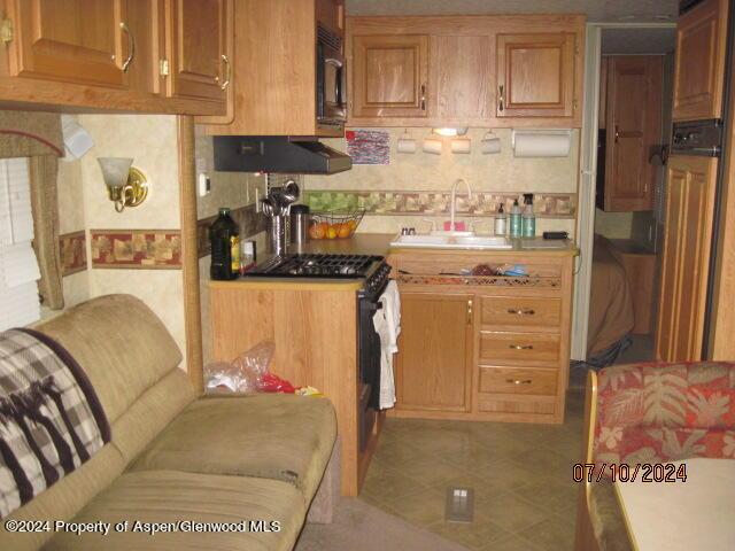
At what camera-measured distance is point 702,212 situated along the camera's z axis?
2.78 meters

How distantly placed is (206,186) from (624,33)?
3135 mm

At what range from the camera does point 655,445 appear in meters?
1.99

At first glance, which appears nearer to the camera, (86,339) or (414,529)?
(86,339)

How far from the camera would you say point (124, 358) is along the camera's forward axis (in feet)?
8.02

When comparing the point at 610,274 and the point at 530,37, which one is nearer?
the point at 530,37

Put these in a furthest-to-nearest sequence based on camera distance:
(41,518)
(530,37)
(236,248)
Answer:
(530,37) > (236,248) > (41,518)

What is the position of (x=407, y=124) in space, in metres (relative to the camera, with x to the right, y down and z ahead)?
(0.23, -0.87, 4.40)

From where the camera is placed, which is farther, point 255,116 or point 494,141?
point 494,141

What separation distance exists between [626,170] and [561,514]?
3971 mm

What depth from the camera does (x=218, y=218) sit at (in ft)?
10.4

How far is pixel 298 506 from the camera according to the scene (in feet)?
7.09

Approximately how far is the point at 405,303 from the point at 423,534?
4.61 ft

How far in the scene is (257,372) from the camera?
3.16 m

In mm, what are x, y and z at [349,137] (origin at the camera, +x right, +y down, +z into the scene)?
(-109, -850, 4707)

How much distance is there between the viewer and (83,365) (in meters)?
2.24

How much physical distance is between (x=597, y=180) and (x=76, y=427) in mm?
5532

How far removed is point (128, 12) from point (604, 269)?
4048 millimetres

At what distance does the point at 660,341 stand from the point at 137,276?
2.29 meters

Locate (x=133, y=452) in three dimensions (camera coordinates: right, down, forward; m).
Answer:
(-0.72, 0.55, 2.38)

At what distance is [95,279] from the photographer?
2.98 metres

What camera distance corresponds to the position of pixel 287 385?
3113mm

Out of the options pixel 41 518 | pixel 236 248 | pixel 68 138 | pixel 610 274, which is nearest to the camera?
pixel 41 518
